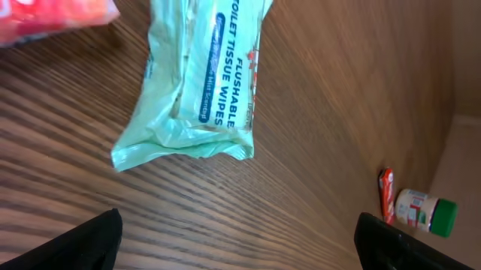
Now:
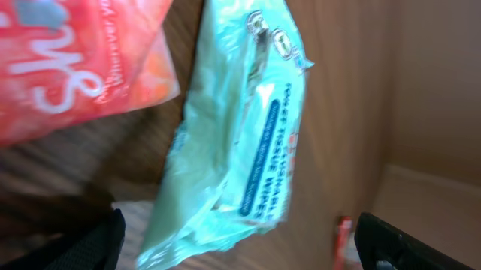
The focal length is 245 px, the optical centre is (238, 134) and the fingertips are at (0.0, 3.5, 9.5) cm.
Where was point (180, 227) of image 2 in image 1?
[141, 129]
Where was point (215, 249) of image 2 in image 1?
[182, 153]
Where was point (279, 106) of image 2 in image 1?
[225, 20]
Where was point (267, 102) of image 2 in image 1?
[211, 16]
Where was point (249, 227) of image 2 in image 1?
[212, 133]
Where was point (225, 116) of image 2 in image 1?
[175, 35]
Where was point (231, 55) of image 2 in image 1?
out of view
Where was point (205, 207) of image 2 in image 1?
[162, 112]
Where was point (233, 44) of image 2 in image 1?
out of view
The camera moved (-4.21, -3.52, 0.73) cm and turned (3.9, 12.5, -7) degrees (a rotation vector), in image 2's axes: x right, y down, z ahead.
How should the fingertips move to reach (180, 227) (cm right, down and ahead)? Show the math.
In image 1: (141, 129)
Lens distortion: small
Corrected for the turn = (141, 129) rotated by (-3.9, -12.5, 7) degrees = (73, 129)
Shift in x = 73 - 180 = -107 px
Pixels from centre = 73 - 238 = -165 px
Depth = (focal length * move right - pixels from centre * move ahead) / shift = (245 * (-4.21) - (-165) * 0.73) / (-107) = (-1031.45 - (-120.45)) / (-107) = -911 / (-107) = 8.5 cm
Right of the camera = (x - centre x) * depth / focal length = (180 - 238) * 8.5 / 245 = -2.0 cm
Down from the camera = (y - centre y) * depth / focal length = (227 - 134) * 8.5 / 245 = 3.2 cm
From the fingertips = (right, down, depth) - fingertips = (-2.0, 3.2, 8.5) - (0.0, 3.5, 9.5) = (-2.0, -0.3, -1.0) cm
Would closing now pinch that exact spot? yes
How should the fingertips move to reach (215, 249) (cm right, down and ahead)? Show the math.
In image 1: (182, 153)
Lens distortion: small
Corrected for the turn = (182, 153) rotated by (-3.9, -12.5, 7) degrees = (118, 161)
Shift in x = 118 - 215 = -97 px
Pixels from centre = 118 - 238 = -120 px
Depth = (focal length * move right - pixels from centre * move ahead) / shift = (245 * (-4.21) - (-120) * 0.73) / (-97) = (-1031.45 - (-87.6)) / (-97) = -943.85 / (-97) = 9.7 cm
Right of the camera = (x - centre x) * depth / focal length = (215 - 238) * 9.7 / 245 = -0.9 cm
Down from the camera = (y - centre y) * depth / focal length = (249 - 134) * 9.7 / 245 = 4.6 cm
From the fingertips = (right, down, depth) - fingertips = (-0.9, 4.6, 9.7) - (0.0, 3.5, 9.5) = (-0.9, 1.1, 0.2) cm
Would closing now pinch that exact spot? maybe
